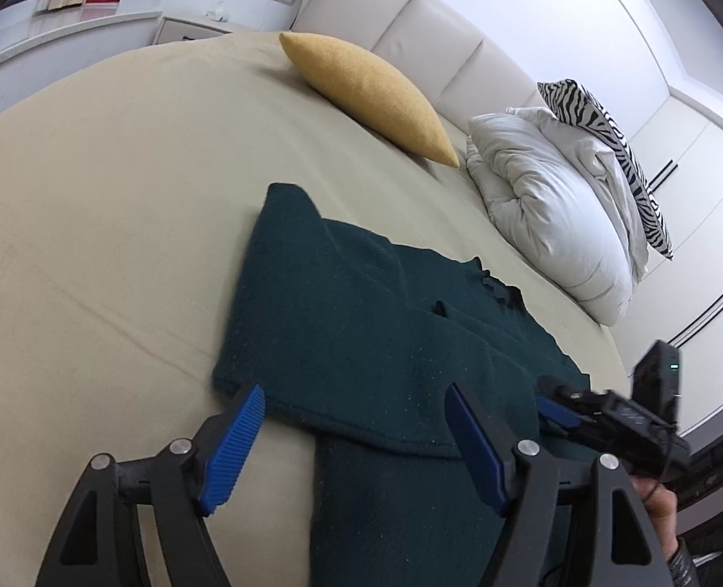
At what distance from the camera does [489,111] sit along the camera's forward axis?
4.526ft

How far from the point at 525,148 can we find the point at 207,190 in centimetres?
71.1

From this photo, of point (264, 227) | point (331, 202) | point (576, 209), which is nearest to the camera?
point (264, 227)

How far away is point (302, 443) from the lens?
5.48 inches

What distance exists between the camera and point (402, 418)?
17.1 cm

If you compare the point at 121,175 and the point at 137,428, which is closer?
the point at 137,428

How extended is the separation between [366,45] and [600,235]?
1565mm

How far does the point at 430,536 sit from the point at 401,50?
189.1cm

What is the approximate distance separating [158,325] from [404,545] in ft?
0.584

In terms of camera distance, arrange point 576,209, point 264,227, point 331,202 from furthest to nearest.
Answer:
point 576,209 → point 331,202 → point 264,227

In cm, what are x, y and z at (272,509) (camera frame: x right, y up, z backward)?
(-4.0, -9.9, -11.0)

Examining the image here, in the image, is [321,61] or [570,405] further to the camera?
[321,61]

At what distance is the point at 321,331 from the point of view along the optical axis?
0.559 ft

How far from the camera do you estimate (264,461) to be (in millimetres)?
123

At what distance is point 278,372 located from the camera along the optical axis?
0.145 meters

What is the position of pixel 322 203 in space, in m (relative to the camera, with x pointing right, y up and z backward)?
(-0.037, 0.085, -0.276)

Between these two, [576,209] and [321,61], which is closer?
[321,61]

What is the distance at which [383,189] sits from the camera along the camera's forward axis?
37.6 cm

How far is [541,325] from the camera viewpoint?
1.386 ft

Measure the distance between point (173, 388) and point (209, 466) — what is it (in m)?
0.073

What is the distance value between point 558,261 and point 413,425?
0.587 m

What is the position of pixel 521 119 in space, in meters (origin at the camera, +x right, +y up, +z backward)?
(0.452, 0.492, -0.672)

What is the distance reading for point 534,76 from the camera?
1.312 metres
